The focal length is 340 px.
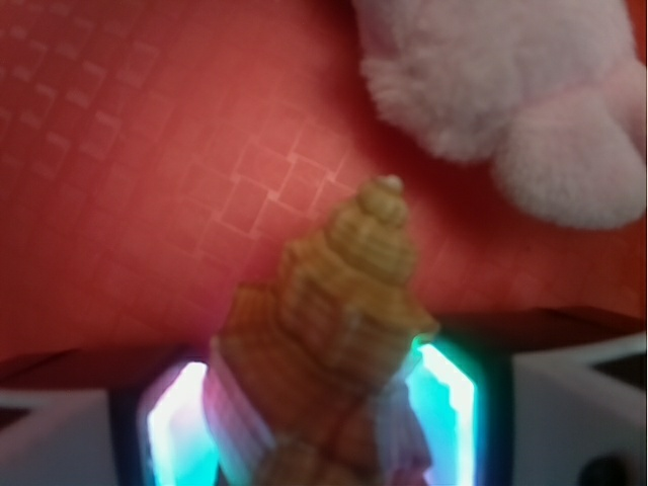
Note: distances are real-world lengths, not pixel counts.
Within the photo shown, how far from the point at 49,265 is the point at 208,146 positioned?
0.04 meters

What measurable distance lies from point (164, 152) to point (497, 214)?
69 millimetres

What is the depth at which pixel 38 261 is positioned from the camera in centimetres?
6.7

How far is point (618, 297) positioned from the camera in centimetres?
6.8

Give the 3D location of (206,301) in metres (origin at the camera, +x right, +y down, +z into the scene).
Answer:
(-0.021, 0.011, 0.067)

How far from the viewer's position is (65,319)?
68 millimetres

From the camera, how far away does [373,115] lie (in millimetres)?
66

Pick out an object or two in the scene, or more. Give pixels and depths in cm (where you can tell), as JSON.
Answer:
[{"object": "pink plush bunny", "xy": [506, 91], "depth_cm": 4.0}, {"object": "shell", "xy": [339, 315]}]

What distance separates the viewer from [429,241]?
0.219ft

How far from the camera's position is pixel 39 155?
0.216 feet

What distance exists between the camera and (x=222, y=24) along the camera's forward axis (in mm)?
64

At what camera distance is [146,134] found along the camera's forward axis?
66 mm

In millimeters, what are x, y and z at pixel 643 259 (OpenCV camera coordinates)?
(76, 3, 67)

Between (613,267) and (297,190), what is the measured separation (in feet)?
0.23

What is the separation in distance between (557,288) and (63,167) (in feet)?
0.35
